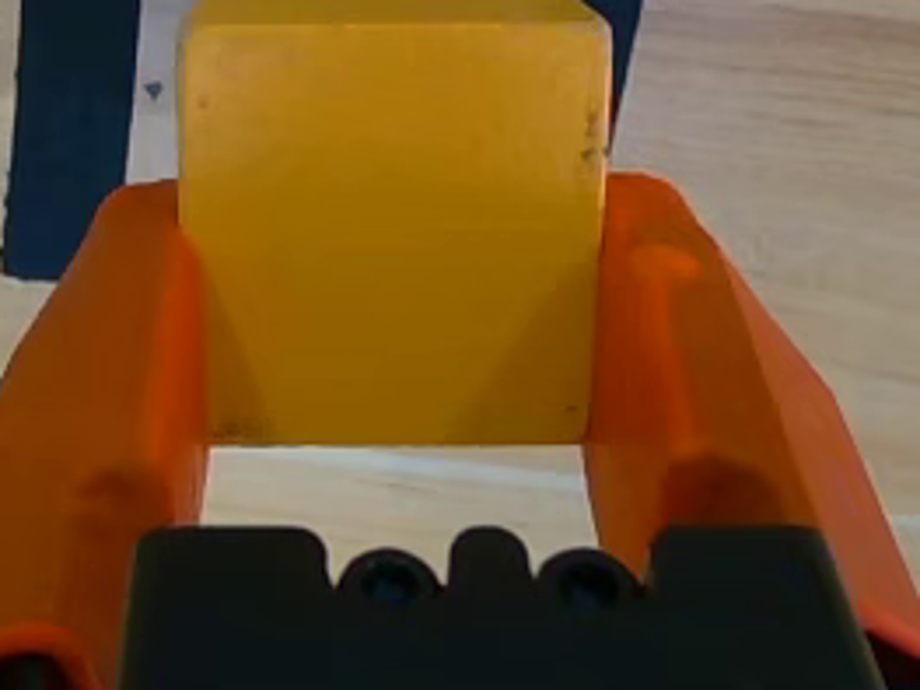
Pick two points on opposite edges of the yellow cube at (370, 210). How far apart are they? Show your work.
True size ≈ 4.0 cm
Endpoints: (180, 210), (599, 210)
Apparent size = 599 − 180 = 419 px
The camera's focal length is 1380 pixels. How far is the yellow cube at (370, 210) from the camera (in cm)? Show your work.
Distance from the camera = focal length × true size / apparent size = 1380 × 4.0 / 419 = 13.2 cm
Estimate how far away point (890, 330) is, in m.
0.246
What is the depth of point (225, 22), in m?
0.127
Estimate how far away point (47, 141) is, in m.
0.236
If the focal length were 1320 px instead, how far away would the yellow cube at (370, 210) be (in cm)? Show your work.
Distance from the camera = focal length × true size / apparent size = 1320 × 4.0 / 419 = 12.6 cm
